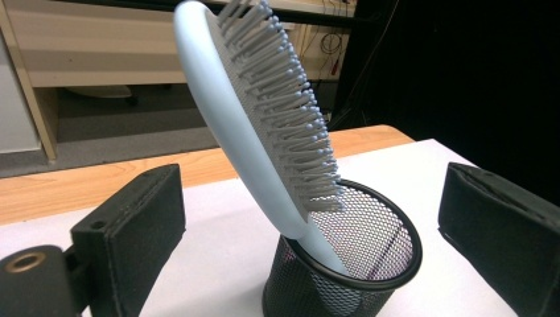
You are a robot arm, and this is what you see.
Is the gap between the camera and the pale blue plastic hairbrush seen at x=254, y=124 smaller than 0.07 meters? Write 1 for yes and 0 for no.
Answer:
0
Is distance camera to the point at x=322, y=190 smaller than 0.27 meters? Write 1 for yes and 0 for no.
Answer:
1
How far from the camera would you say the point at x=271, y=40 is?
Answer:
0.099 meters
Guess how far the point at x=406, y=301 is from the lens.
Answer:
0.249 meters
